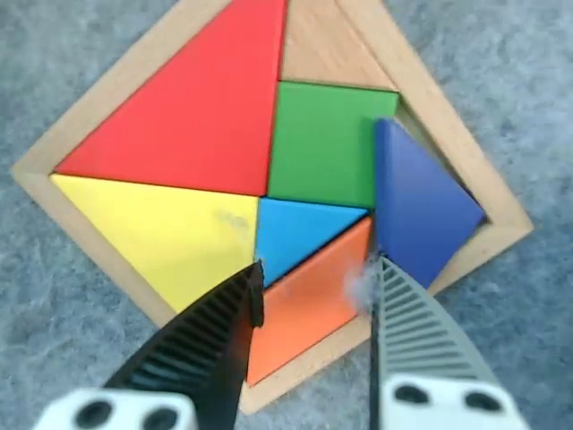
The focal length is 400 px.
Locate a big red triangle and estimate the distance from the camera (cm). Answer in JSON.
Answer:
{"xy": [197, 108], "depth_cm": 12.3}

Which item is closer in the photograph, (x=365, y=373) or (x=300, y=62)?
(x=300, y=62)

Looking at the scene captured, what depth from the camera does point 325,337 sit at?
14.0 cm

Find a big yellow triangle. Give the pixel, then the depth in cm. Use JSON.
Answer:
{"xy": [162, 232], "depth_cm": 13.4}

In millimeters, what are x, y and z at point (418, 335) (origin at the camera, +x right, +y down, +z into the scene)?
(30, 27, 92)

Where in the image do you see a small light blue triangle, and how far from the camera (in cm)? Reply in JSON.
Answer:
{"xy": [299, 232], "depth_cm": 13.0}

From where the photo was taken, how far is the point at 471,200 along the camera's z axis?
12.6cm

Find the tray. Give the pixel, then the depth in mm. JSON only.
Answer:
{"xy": [100, 110], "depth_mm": 126}

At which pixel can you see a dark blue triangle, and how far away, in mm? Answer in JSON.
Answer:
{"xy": [422, 216], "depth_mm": 127}

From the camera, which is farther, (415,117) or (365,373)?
(365,373)

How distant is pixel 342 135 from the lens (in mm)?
122

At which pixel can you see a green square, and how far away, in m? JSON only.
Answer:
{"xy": [327, 143], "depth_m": 0.122}

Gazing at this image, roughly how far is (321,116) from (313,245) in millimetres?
41

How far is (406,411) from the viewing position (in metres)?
0.071

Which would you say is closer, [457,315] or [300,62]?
[300,62]

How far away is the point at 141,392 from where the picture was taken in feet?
0.252

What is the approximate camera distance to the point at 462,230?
0.128 meters

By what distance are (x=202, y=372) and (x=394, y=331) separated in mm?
44

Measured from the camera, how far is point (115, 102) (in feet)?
0.409

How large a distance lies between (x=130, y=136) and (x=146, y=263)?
0.140 ft

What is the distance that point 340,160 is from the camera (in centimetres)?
12.4

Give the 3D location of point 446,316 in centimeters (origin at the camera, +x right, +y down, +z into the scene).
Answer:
(3.9, 2.4, 9.8)

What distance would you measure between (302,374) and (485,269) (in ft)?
0.243
